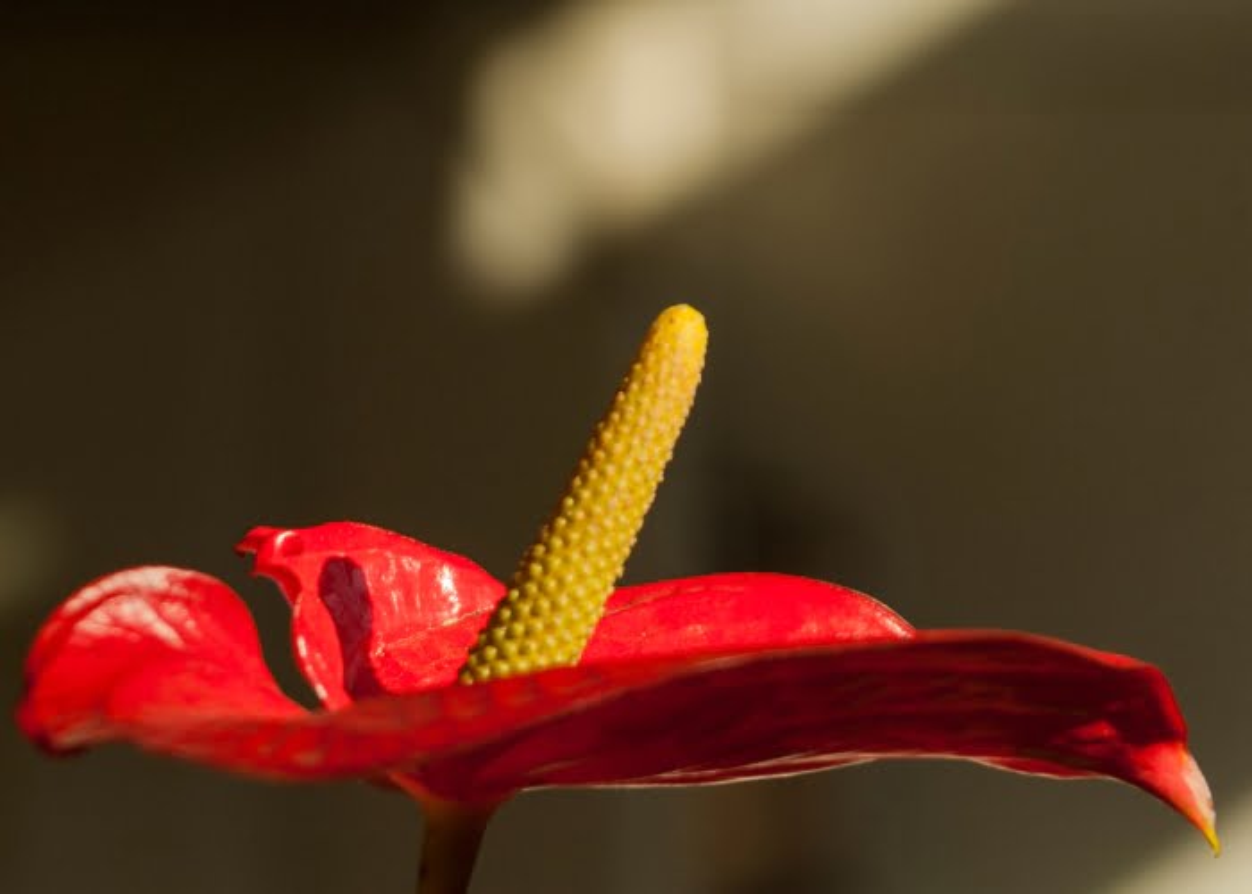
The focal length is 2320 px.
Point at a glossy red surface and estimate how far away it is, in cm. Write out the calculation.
Location: (591, 712)
Edge pixels: (36, 658), (1181, 721)
Size in pixels = sqrt((1181 - 36)^2 + (721 - 658)^2) = 1147 px
Actual size ≈ 8.5 cm
Distance from the camera = focal length * actual size / size in pixels = 2320 * 8.5 / 1147 = 17.2 cm
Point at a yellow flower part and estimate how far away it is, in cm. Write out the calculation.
Location: (596, 512)
Edge pixels: (499, 676), (700, 315)
Size in pixels = sqrt((700 - 499)^2 + (676 - 315)^2) = 413 px
Actual size ≈ 4.0 cm
Distance from the camera = focal length * actual size / size in pixels = 2320 * 4.0 / 413 = 22.5 cm
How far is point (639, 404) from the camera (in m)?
0.224
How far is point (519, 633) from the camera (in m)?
0.221
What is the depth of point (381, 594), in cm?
23.8
